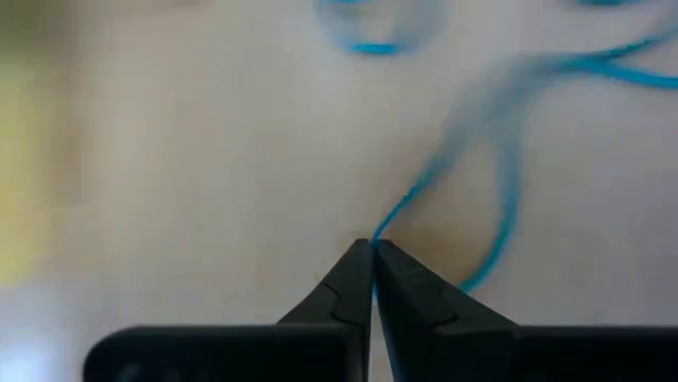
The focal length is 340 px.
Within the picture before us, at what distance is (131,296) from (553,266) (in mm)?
144

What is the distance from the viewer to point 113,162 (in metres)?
0.122

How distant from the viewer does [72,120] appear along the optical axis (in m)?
0.123

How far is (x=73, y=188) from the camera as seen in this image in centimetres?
12.5

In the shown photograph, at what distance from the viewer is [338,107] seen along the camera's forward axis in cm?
11.1

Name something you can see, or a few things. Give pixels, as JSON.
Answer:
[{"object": "blue rubber band", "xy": [510, 202]}]

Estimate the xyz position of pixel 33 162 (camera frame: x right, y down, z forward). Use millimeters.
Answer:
(-113, -11, 124)

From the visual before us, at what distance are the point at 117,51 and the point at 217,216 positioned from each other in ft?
0.226

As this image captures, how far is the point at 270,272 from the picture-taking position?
0.117 m

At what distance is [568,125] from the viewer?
0.102 m

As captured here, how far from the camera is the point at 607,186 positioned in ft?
0.333

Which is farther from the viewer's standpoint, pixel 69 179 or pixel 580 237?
pixel 69 179

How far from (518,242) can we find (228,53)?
112mm

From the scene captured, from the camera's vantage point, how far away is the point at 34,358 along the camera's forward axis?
0.131 metres

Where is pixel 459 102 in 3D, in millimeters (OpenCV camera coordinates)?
(36, -28, 106)

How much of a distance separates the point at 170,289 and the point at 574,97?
147mm
